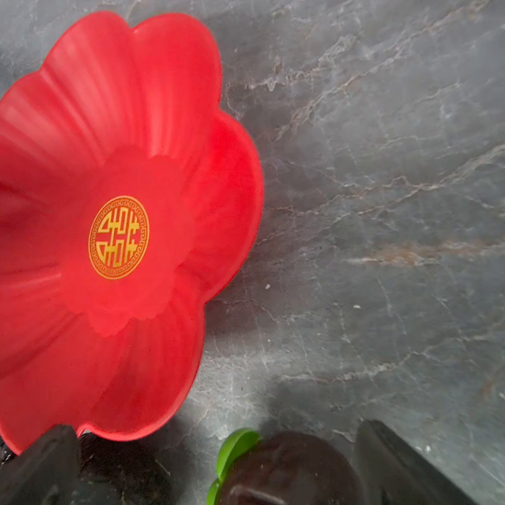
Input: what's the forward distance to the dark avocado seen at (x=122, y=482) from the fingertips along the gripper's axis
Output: Around 28 mm to go.
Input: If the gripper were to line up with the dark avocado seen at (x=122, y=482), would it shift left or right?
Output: Left.
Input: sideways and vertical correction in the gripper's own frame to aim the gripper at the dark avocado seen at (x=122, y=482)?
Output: Go 46 mm left and 72 mm down.
